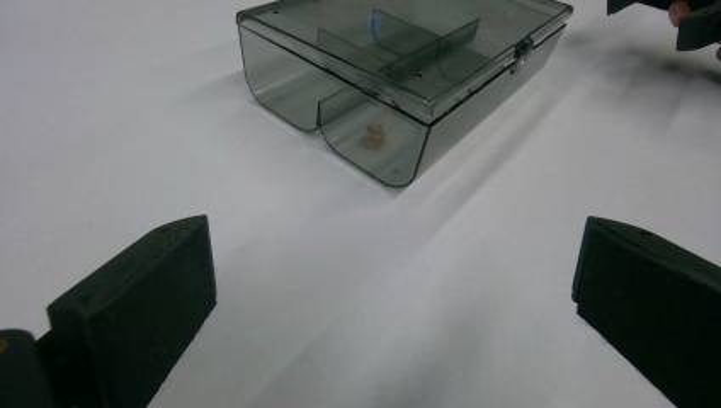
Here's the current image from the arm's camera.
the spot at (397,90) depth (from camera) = 152 millimetres
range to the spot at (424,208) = 185 millimetres
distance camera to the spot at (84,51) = 244 millimetres
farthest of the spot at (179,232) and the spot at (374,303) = the spot at (374,303)
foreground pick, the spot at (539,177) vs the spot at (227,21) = the spot at (539,177)
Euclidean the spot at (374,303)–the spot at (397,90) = 87 millimetres
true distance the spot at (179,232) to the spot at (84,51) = 244 millimetres
